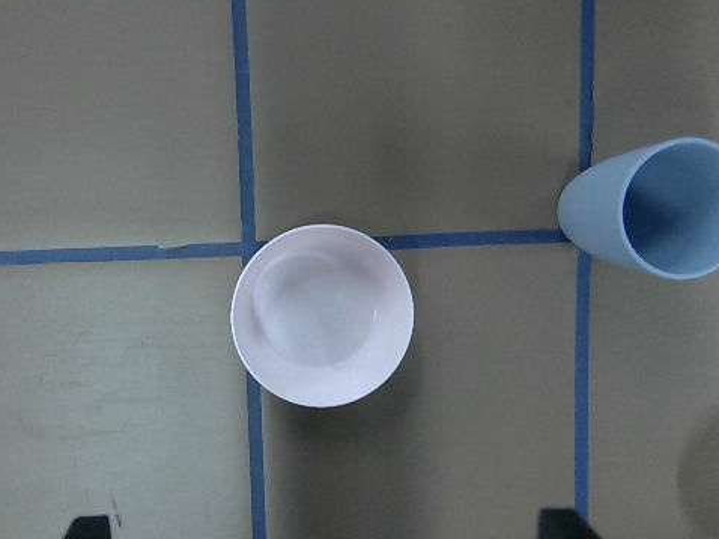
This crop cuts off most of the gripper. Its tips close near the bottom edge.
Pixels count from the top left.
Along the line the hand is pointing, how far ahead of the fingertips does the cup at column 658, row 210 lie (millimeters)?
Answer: Roughly 314 millimeters.
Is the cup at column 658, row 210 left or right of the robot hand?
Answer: Right.
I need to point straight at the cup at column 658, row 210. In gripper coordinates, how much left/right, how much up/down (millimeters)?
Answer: Right 245 millimeters and up 67 millimeters.
